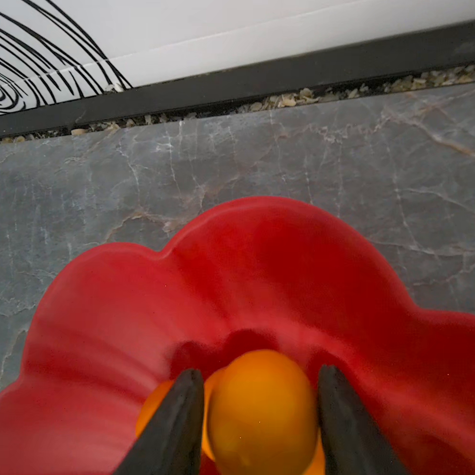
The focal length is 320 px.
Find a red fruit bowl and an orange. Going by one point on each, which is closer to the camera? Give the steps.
Red fruit bowl: pixel (256, 233), depth ≈ 11.2 cm
Orange: pixel (261, 416), depth ≈ 7.8 cm
Depths: 7.8 < 11.2
Closer to the camera: orange
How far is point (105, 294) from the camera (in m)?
0.135
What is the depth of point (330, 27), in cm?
17.5
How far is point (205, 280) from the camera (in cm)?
12.9
